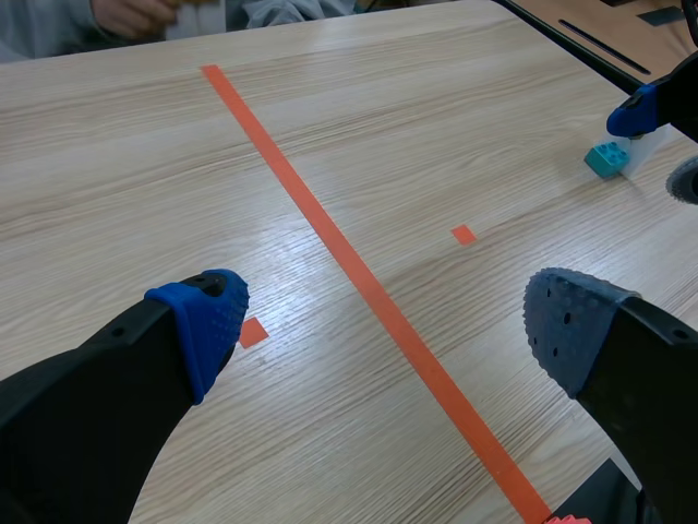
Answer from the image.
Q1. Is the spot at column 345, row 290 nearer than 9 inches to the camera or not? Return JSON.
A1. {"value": false}

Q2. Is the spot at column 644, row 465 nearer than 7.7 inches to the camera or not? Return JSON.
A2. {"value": true}

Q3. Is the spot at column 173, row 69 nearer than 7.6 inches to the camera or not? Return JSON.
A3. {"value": false}

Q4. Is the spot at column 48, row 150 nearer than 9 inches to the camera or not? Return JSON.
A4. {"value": false}

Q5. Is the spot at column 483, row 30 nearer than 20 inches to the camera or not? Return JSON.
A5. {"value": false}

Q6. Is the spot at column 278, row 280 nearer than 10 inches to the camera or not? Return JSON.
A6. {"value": false}

